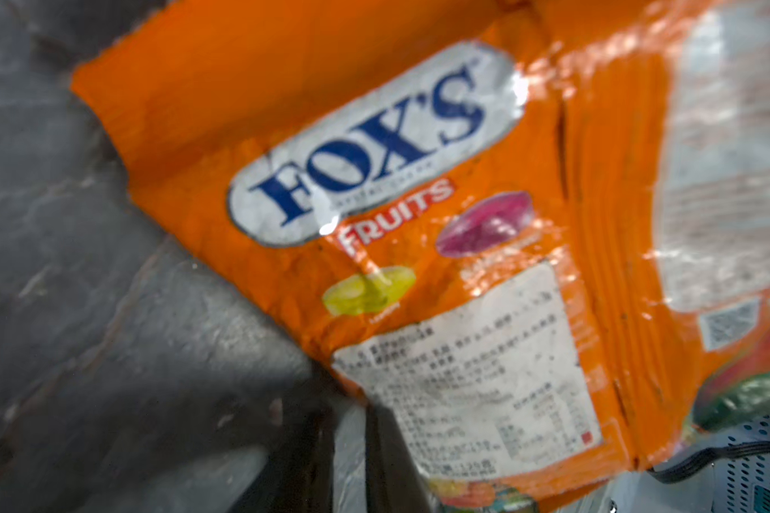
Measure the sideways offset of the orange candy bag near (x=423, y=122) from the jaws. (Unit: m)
right: 0.011 metres
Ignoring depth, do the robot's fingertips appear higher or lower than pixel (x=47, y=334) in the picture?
lower
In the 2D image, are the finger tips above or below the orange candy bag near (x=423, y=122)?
below
